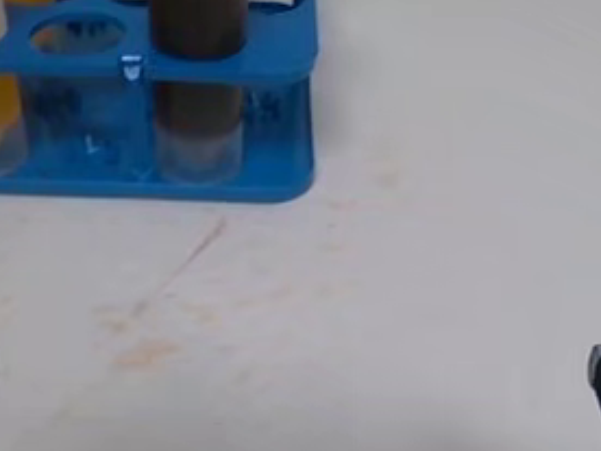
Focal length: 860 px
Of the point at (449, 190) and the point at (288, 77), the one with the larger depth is the point at (449, 190).
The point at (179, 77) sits 0.239 m from the camera.
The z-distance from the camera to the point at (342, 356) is 0.228 m.
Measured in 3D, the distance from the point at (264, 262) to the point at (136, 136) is 0.053 m.
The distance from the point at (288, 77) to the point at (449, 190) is 0.073 m.
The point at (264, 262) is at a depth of 0.255 m.
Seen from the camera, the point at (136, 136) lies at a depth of 0.254 m.
